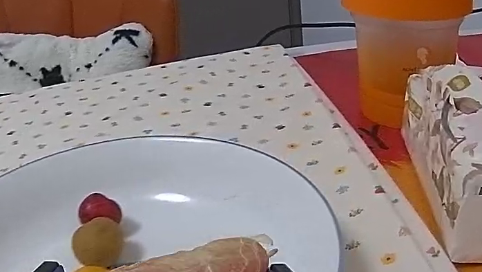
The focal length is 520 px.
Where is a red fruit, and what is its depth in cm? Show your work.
Location: (99, 207)
Edges: (78, 208), (120, 207)
Size in pixels = √((120 - 78)² + (208 - 207)²) = 42 px
True size ≈ 2.3 cm
Distance = focal length × true size / size in pixels = 520 × 2.3 / 42 = 28.5 cm
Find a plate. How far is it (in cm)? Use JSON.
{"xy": [222, 169], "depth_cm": 28.4}
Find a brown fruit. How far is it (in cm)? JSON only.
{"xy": [95, 242], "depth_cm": 25.0}
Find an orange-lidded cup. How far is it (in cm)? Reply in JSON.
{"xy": [405, 41], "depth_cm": 32.4}
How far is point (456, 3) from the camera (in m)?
0.300
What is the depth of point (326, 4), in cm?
150.6
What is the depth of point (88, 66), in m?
0.831
